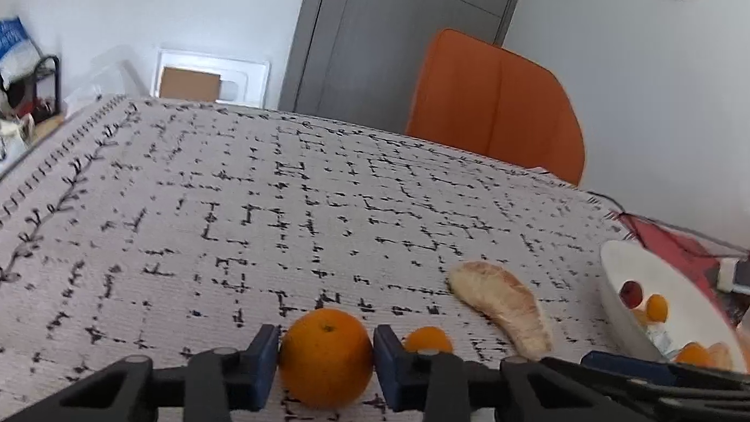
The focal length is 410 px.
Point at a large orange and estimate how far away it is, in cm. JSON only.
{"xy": [327, 359], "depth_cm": 14.8}
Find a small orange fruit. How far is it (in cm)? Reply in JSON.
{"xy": [426, 337], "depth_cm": 18.9}
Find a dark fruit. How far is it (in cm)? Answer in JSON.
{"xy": [631, 293], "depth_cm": 27.9}
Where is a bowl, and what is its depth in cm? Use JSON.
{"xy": [646, 264], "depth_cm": 31.5}
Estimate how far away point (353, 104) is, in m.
1.666
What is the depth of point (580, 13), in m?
1.061
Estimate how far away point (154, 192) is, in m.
0.261
